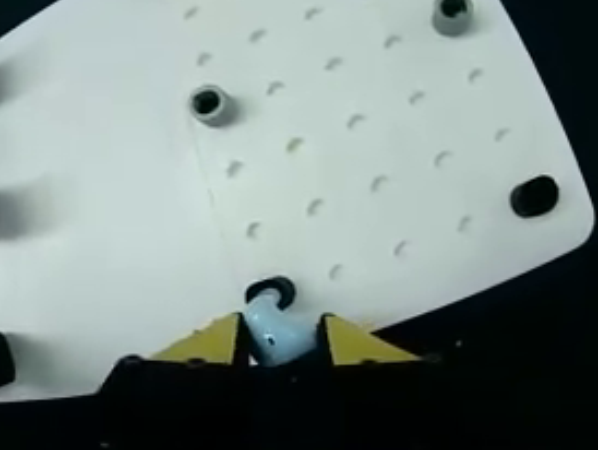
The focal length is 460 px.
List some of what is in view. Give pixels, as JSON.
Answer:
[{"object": "earbud", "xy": [271, 320]}]

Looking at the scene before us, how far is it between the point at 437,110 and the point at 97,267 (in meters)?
0.125

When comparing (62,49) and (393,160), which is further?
(62,49)

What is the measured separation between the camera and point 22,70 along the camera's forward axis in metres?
0.163

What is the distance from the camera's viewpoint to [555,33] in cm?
13.0

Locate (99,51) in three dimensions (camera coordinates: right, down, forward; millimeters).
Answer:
(-77, -64, 155)

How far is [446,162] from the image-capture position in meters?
0.130

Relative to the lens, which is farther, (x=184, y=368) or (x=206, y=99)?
(x=206, y=99)

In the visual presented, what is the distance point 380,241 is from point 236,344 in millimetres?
51

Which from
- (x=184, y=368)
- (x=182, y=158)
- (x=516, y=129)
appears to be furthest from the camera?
(x=182, y=158)

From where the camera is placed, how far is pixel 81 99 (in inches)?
6.14

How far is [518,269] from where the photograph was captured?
0.126 metres

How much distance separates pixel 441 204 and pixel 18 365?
172 millimetres

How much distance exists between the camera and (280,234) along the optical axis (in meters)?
0.140

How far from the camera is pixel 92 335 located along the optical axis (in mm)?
152

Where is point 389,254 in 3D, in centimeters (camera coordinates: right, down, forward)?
(2.6, 0.9, 13.3)

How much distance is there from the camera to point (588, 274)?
12.6cm

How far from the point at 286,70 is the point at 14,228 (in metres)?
0.125
